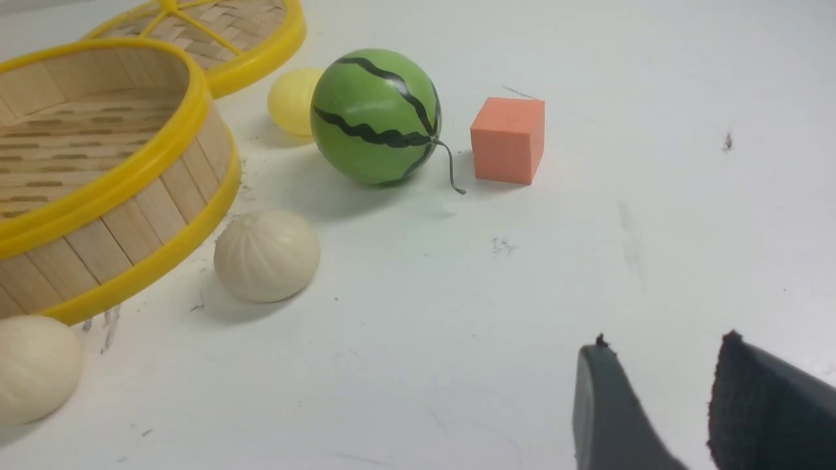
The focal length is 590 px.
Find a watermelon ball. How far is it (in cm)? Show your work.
Location: (375, 105)
Edges: (357, 50), (393, 182)
Apparent span = √((393 − 357)² + (182 − 50)²) = 137 px
True span ≈ 7.6 cm
Depth = focal length × true span ÷ apparent span = 590 × 7.6 ÷ 137 = 32.7 cm
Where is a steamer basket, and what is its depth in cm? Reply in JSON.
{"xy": [132, 93], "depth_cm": 43.8}
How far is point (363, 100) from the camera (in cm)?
31.7
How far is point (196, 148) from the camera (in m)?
0.34
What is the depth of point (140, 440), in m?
0.27
